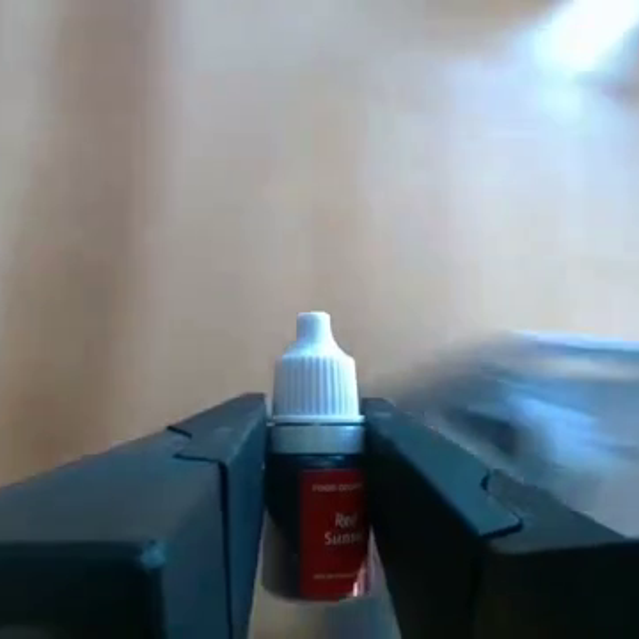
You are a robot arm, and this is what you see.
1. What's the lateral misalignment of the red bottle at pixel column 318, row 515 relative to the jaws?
left 0.2 cm
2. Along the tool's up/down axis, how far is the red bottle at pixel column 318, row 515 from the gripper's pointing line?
down 0.4 cm
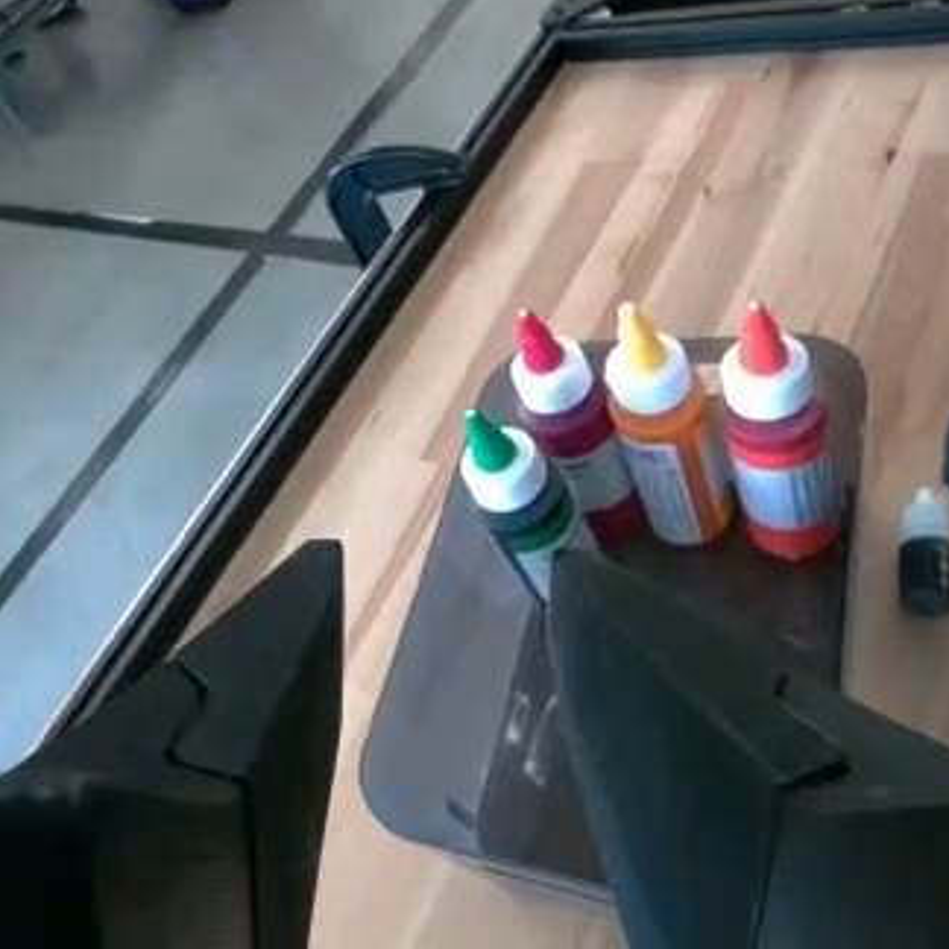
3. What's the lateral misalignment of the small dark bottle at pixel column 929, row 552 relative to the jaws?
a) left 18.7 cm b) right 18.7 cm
b
